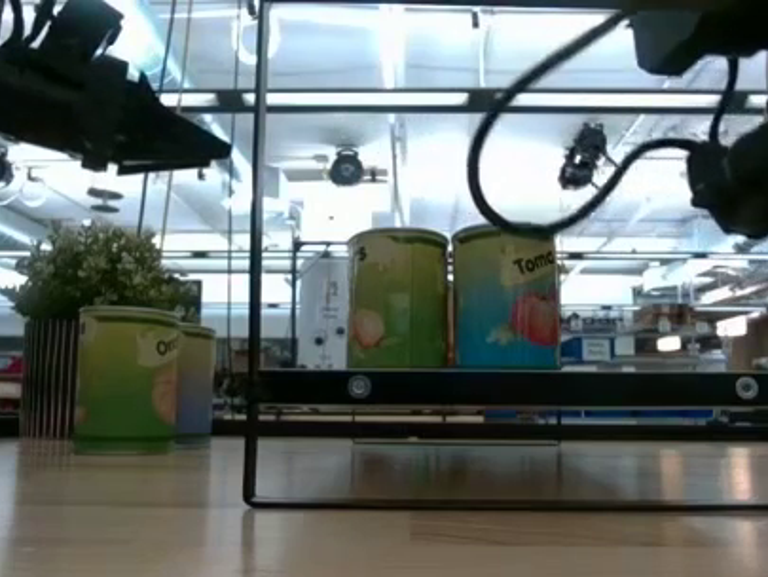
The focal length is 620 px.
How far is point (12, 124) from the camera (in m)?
0.415
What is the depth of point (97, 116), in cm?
37.7
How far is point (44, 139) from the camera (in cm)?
43.2
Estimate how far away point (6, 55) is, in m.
0.407
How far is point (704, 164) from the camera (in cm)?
34.4
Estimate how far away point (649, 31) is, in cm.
31.7
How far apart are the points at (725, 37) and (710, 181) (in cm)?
7.3
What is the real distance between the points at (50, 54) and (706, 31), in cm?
40.3
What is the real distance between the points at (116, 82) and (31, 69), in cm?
8.7
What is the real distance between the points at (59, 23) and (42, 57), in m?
0.026
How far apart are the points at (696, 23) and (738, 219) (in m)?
0.115
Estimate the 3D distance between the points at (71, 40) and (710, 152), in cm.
41.6
